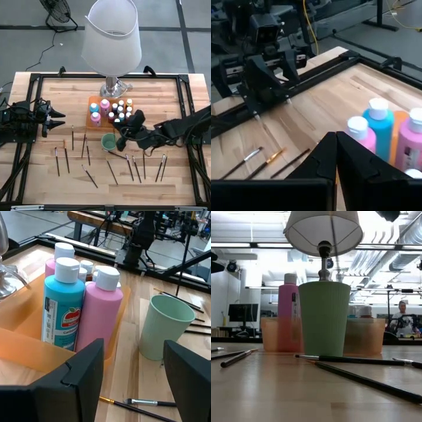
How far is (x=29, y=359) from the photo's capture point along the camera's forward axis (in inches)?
10.88

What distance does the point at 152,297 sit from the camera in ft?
1.100

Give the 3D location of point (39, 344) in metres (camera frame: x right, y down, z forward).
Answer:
(-0.084, 0.036, 0.247)

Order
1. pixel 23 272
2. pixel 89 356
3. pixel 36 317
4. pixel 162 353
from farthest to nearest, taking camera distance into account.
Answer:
pixel 23 272
pixel 36 317
pixel 162 353
pixel 89 356

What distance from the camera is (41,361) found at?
272 mm

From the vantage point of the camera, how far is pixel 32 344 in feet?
0.823

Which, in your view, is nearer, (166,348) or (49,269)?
(166,348)

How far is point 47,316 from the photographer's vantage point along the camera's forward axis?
0.246m

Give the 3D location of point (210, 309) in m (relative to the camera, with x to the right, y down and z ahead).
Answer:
(0.353, -0.025, 0.617)

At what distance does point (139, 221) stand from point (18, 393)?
70.1cm

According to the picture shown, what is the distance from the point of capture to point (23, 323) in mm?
365

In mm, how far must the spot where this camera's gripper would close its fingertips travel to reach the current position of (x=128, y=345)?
277

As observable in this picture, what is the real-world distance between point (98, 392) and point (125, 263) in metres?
0.680

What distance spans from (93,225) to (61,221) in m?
3.034

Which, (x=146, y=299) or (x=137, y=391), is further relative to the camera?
(x=146, y=299)

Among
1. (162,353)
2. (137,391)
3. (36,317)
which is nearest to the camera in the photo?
(137,391)

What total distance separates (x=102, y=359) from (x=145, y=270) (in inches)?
26.28

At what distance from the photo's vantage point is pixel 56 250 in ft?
0.862

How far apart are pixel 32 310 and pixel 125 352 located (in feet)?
0.668

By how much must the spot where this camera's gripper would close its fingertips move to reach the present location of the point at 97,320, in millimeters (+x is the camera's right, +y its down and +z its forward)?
(-27, -14, 137)

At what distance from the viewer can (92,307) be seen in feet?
0.780

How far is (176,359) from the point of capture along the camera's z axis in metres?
0.085

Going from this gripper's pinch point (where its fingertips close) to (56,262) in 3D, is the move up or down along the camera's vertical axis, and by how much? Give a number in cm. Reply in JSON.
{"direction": "up", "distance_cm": 8.1}

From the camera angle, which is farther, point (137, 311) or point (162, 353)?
point (137, 311)

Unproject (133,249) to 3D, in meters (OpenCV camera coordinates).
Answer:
(0.105, -0.251, 0.706)

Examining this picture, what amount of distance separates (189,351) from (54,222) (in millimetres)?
4614

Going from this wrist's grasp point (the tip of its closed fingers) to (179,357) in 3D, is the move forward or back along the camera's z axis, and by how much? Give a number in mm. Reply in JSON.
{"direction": "back", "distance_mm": 27}
